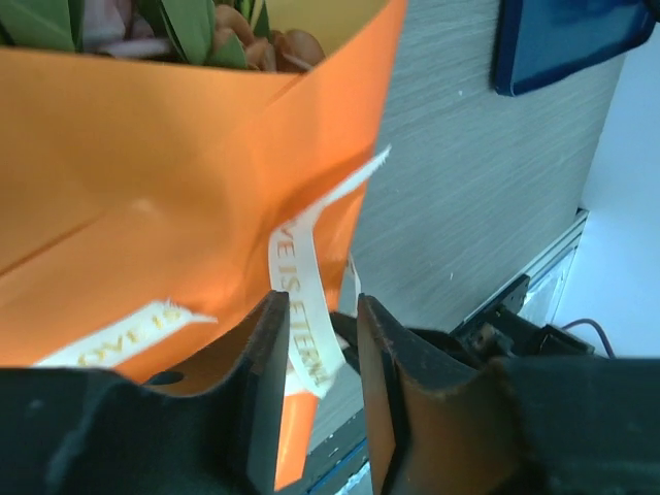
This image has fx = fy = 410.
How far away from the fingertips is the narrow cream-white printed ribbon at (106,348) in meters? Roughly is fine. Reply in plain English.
Straight-line range from the fingertips to the narrow cream-white printed ribbon at (106,348): 0.09 m.
